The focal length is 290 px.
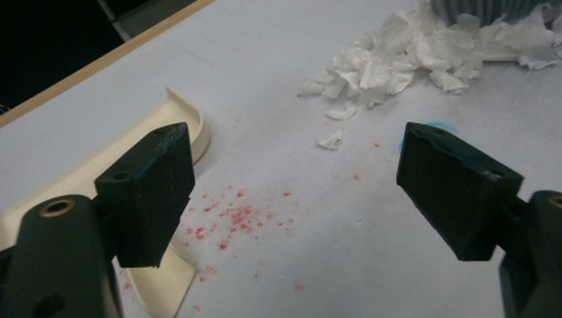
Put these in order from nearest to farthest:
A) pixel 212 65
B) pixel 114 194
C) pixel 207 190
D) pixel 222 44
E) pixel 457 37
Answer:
pixel 114 194, pixel 207 190, pixel 457 37, pixel 212 65, pixel 222 44

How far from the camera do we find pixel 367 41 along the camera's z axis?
0.241 meters

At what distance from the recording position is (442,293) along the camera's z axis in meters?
0.132

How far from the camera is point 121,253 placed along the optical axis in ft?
0.252

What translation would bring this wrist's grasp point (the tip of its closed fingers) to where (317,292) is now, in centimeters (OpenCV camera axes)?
(1.4, 7.2, 3.8)

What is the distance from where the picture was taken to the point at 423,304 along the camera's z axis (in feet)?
0.431

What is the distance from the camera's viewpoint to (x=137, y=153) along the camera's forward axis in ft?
0.277

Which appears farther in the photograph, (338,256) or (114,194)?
(338,256)

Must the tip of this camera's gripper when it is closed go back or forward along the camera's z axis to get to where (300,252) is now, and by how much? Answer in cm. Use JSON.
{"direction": "forward", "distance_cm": 5.3}

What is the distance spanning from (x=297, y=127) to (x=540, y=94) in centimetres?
16.1

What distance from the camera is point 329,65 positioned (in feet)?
0.858

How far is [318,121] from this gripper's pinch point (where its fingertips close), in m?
0.118

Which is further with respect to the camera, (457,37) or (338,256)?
(457,37)

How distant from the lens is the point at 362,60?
0.236 m

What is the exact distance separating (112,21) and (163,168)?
168.6 centimetres

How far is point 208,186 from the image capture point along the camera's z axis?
0.677 feet

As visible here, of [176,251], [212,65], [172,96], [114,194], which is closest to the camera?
[114,194]

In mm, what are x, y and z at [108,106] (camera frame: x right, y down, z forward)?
(-189, -58, 312)

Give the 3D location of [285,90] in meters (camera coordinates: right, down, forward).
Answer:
(0.004, -0.060, 0.253)

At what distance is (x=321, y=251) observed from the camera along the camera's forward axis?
0.158 meters

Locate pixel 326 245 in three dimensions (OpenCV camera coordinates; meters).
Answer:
(0.025, 0.048, 0.159)

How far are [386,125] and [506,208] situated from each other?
0.448ft

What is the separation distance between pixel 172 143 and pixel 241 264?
9.8cm

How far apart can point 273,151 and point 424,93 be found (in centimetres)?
11.9

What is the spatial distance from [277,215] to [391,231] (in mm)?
66

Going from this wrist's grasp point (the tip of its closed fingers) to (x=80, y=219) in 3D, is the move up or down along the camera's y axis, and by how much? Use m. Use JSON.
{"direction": "down", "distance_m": 0.018}

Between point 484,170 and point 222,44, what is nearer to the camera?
point 484,170
